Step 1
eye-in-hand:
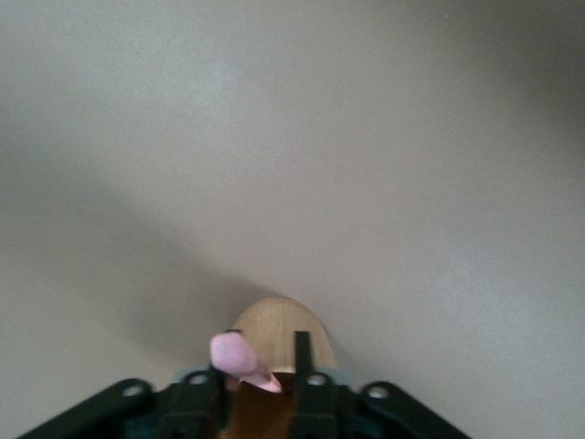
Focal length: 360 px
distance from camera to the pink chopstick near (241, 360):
0.13 meters
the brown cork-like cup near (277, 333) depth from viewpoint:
0.22 meters
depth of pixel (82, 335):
0.28 meters
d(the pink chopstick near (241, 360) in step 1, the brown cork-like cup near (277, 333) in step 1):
0.10 meters
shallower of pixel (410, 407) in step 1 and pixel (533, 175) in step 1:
pixel (410, 407) in step 1
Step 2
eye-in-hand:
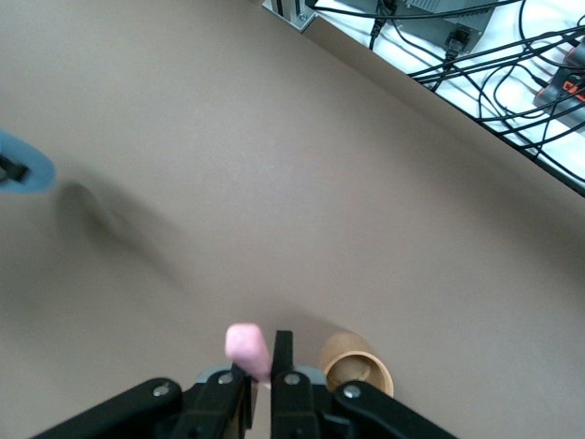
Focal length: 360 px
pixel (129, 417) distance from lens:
0.10 meters
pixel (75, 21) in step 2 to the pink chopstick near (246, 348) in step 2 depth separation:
0.48 meters
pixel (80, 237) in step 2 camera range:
0.56 meters
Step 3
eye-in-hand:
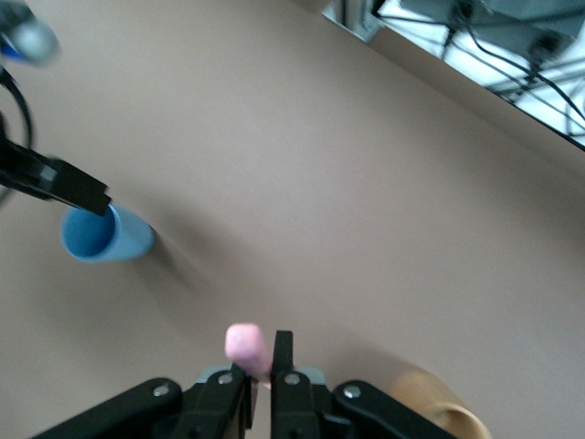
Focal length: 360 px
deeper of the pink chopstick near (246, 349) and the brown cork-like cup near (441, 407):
the brown cork-like cup
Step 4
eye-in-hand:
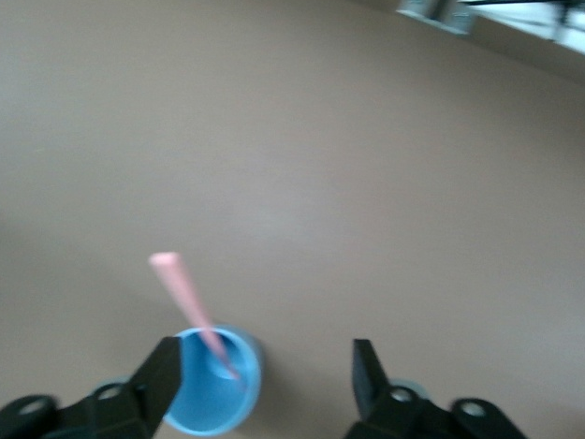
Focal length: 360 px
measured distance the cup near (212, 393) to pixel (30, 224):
0.28 meters
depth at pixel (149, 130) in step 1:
0.28 meters
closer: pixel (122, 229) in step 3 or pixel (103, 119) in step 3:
pixel (122, 229) in step 3
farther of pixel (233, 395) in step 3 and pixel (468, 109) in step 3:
pixel (468, 109) in step 3
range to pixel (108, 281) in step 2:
0.55 meters
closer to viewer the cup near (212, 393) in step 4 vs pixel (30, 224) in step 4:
the cup near (212, 393) in step 4
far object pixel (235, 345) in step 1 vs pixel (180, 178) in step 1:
pixel (180, 178) in step 1
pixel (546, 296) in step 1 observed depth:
0.29 meters
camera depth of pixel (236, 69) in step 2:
0.57 meters
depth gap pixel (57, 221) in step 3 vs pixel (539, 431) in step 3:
0.13 meters
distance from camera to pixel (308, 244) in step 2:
0.53 meters
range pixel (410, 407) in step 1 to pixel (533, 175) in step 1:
0.26 meters
